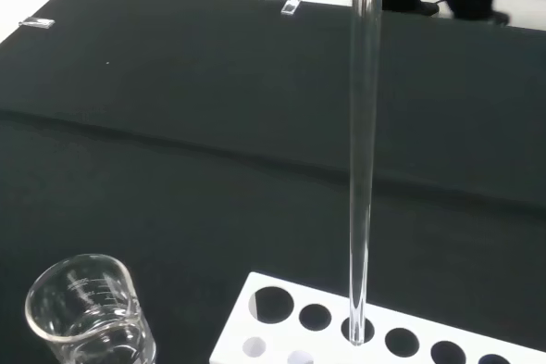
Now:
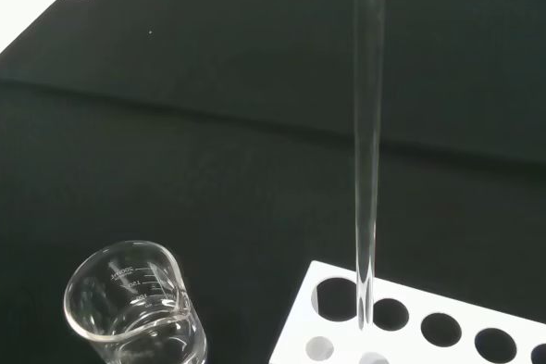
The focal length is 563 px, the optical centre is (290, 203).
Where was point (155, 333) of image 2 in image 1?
[107, 339]
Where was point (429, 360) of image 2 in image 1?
[347, 355]
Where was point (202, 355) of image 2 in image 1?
[151, 359]
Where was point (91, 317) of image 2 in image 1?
[50, 322]
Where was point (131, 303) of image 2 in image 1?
[87, 312]
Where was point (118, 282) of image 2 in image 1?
[75, 291]
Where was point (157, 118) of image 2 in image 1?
[114, 142]
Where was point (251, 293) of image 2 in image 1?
[198, 303]
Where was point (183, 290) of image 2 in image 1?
[135, 297]
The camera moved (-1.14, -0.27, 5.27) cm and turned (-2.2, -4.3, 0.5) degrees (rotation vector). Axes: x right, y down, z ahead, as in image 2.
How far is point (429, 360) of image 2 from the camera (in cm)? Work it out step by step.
Match in image 1: (347, 355)
Lens distortion: small
Corrected for the turn = (347, 355) rotated by (2.2, 4.3, -0.5) degrees = (391, 333)
Parallax in x = 391 - 429 = -38 px
Pixels from centre = 391 - 290 = 101 px
Depth = (focal length * move right - pixels from centre * move ahead) / parallax = (563 * (-1.14) - 101 * 5.27) / (-38) = (-641.82 - 532.27) / (-38) = -1174.09 / (-38) = 30.9 cm
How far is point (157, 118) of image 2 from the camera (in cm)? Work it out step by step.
Match in image 1: (114, 142)
Lens distortion: small
Corrected for the turn = (114, 142) rotated by (2.2, 4.3, -0.5) degrees = (158, 123)
Parallax in y = 123 - 118 = 5 px, too small to triangulate
Depth by eye: about 58.9 cm
